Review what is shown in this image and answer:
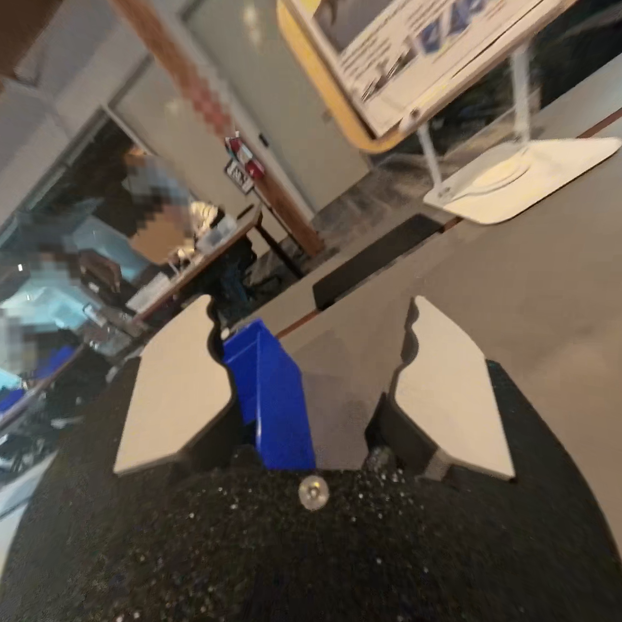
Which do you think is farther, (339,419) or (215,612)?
(339,419)

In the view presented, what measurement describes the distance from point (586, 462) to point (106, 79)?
4350mm

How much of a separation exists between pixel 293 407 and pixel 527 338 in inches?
9.35

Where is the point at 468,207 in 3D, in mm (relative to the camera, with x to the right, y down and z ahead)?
(248, -163, 410)

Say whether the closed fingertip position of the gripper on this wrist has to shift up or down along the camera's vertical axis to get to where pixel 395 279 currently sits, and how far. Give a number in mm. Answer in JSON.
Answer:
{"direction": "up", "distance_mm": 40}

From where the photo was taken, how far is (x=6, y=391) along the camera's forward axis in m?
3.104

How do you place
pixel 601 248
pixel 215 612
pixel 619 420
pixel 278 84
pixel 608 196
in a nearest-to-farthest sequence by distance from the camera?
pixel 215 612
pixel 619 420
pixel 601 248
pixel 608 196
pixel 278 84

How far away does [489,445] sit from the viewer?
6.1cm

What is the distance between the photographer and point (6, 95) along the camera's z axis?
2778mm

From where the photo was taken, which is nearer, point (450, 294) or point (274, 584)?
point (274, 584)

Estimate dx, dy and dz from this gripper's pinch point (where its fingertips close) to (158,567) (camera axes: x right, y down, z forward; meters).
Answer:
(-0.025, 0.049, -0.103)

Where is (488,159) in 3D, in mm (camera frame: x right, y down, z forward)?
(319, -273, 470)

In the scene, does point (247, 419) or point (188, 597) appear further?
point (247, 419)

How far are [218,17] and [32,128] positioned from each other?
2.400 metres

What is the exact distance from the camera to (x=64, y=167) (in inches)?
128.23

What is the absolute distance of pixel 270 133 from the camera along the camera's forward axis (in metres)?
3.216

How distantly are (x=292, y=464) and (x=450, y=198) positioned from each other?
46.9cm

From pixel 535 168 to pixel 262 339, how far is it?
17.95 inches

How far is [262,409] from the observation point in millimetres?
228

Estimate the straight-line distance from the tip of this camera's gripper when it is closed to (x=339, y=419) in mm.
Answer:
200

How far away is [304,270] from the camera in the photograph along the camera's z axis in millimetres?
2585

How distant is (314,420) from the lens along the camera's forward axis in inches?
12.31

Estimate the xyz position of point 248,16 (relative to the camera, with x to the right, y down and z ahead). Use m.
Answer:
(-0.644, -3.028, 2.679)

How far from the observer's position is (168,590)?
0.039m

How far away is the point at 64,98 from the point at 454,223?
4348 millimetres

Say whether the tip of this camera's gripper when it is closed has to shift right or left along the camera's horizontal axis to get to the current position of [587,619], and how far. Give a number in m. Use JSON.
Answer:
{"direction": "right", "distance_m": 0.041}

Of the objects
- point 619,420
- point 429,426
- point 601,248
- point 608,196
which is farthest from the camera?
point 608,196
